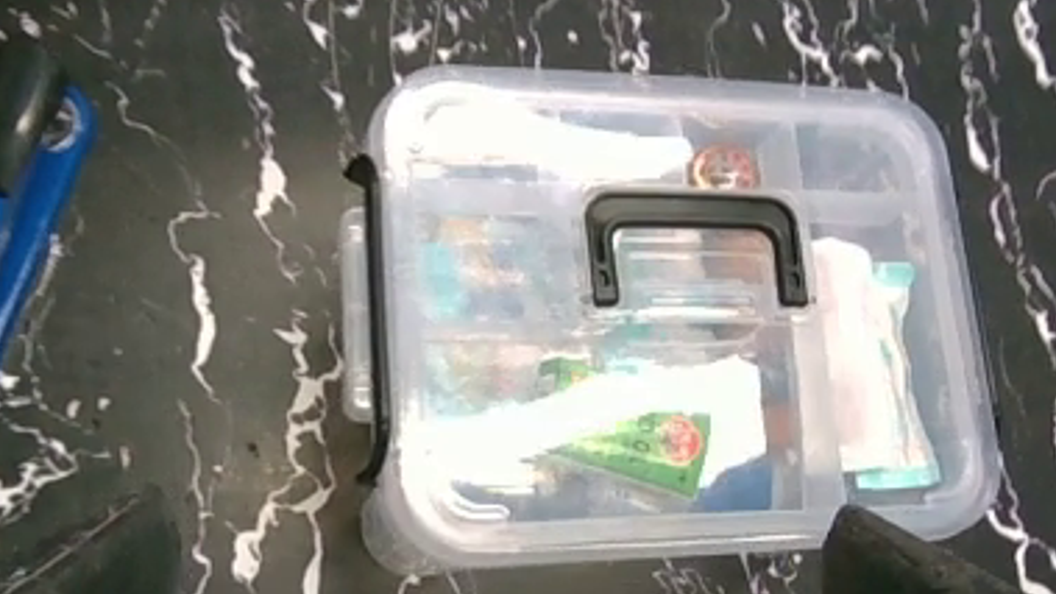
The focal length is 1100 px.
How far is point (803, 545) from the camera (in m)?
0.366
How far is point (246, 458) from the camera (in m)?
0.453
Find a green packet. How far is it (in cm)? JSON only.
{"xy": [653, 447], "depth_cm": 35.9}
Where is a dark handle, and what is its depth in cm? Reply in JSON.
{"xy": [617, 210], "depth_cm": 37.0}
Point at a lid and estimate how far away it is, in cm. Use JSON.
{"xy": [672, 305], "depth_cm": 36.9}
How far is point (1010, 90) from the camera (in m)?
0.594
